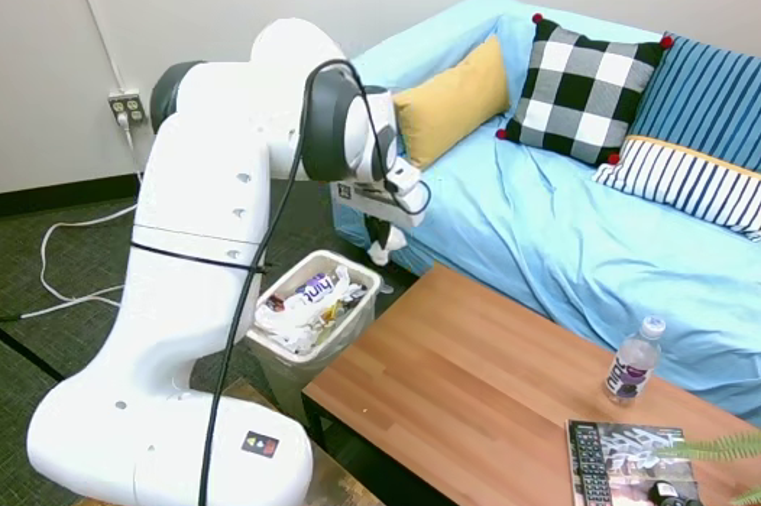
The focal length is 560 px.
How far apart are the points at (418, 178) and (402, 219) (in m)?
0.090
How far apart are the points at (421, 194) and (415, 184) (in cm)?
2.9
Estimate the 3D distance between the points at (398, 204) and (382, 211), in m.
0.047
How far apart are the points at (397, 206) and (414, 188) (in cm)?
6.5
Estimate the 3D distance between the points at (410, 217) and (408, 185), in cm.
7.4
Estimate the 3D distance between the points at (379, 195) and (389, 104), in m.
0.194
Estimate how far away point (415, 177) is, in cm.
103.0
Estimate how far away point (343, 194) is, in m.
1.144
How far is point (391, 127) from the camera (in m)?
0.927
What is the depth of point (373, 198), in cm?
109.8
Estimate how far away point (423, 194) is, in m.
1.045
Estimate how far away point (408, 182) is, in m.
1.017
